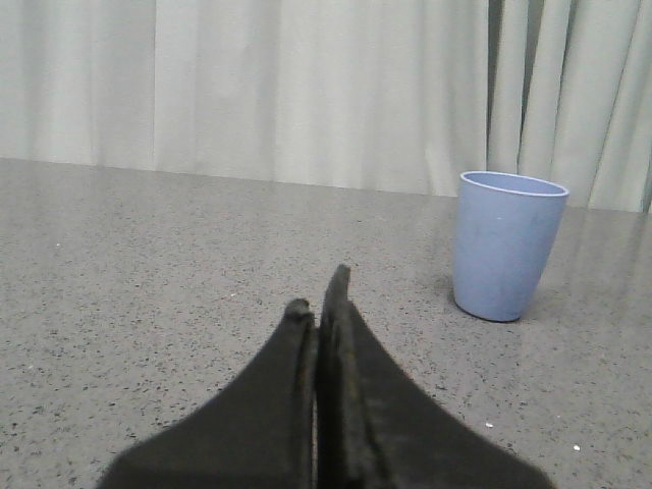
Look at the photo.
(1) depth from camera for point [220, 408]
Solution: It's about 7.2 centimetres away.
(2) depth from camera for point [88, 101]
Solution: It's about 73.3 centimetres away.
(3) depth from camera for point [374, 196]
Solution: It's about 76.4 centimetres away.
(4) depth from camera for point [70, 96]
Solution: It's about 73.0 centimetres away.
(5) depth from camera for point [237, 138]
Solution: It's about 76.4 centimetres away.
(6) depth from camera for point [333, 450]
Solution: It's about 7.9 centimetres away.
